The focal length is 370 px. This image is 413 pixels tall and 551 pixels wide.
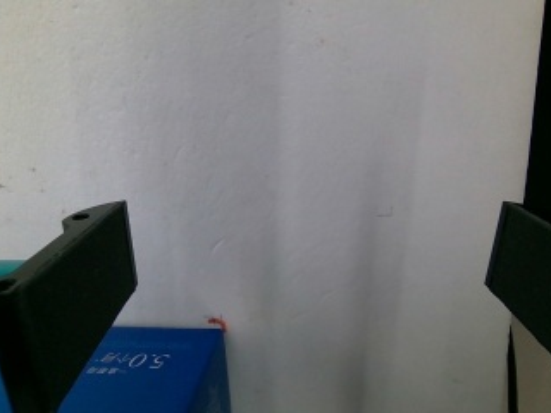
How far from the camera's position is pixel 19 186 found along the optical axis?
0.613 ft

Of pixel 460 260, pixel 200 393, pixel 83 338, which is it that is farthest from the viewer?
pixel 460 260

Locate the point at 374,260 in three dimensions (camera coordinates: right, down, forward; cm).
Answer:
(4.7, 2.6, 17.9)

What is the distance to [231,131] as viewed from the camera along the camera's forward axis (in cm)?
17.1

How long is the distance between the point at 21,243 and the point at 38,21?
4.33 inches

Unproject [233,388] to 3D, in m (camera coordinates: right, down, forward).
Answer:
(-0.023, 0.098, 0.201)

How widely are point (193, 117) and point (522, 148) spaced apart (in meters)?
0.147

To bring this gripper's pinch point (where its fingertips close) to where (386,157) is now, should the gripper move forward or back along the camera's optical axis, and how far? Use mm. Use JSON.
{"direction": "forward", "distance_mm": 55}

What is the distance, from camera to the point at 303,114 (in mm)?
167

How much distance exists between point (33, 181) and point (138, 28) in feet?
0.303

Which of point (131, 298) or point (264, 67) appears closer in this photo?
point (264, 67)

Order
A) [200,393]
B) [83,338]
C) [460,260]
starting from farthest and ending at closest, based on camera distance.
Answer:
[460,260], [200,393], [83,338]

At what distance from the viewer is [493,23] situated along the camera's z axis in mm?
152

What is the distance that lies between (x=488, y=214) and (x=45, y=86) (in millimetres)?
214

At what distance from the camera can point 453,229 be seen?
17.2 centimetres

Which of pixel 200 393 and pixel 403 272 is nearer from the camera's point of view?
pixel 200 393

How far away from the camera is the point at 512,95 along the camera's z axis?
15.7cm

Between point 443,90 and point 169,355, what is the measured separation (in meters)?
0.169

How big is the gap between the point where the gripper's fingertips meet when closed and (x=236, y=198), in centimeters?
7.2

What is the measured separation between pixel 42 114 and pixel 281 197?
0.122 meters

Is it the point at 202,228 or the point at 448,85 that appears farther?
the point at 202,228

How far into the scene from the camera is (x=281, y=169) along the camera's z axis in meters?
0.173

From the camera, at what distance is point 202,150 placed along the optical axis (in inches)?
6.87

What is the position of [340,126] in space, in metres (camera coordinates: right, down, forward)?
(0.029, -0.036, 0.166)

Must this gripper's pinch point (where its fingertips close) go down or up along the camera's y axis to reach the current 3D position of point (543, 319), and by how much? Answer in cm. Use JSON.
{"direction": "down", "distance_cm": 1.8}

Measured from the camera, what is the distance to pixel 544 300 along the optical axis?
78mm

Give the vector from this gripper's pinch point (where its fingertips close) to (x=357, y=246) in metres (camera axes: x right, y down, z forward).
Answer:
(0.028, 0.013, 0.065)
